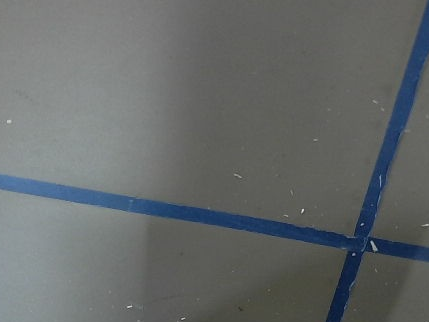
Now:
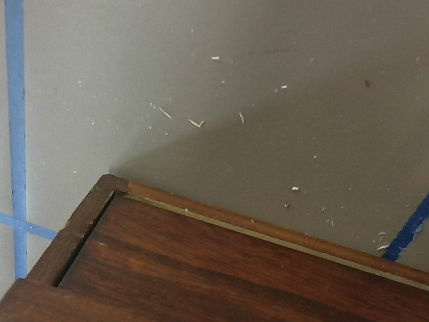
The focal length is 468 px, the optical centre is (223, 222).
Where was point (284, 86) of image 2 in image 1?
[183, 318]
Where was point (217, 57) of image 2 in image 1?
[131, 306]
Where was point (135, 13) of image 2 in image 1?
[67, 285]
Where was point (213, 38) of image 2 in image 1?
[125, 294]
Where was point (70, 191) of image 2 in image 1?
out of view
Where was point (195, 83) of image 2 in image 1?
out of view
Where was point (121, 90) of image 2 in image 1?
out of view
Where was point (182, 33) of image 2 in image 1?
[103, 294]
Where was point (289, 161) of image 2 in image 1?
out of view
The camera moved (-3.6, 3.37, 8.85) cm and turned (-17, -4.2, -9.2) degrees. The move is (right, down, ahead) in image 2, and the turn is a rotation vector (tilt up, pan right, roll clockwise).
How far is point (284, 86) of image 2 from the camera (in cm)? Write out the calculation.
Same point in image 1: (183, 318)
Lens distortion: small
Corrected for the turn = (183, 318) rotated by (17, 4.2, 9.2) degrees = (214, 173)
Shift in y = 173 - 86 = 87 px
Pixels from centre = 173 - 222 = -49 px
Depth = (focal length * move down - pixels from centre * move ahead) / shift = (468 * 3.37 - (-49) * 8.85) / 87 = (1577.16 - (-433.65)) / 87 = 2010.81 / 87 = 23.1 cm
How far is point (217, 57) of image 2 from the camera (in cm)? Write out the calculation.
Same point in image 1: (131, 306)
Lens distortion: small
Corrected for the turn = (131, 306) rotated by (17, 4.2, 9.2) degrees = (166, 154)
Shift in y = 154 - 57 = 97 px
Pixels from centre = 154 - 222 = -68 px
Depth = (focal length * move down - pixels from centre * move ahead) / shift = (468 * 3.37 - (-68) * 8.85) / 97 = (1577.16 - (-601.8)) / 97 = 2178.96 / 97 = 22.5 cm
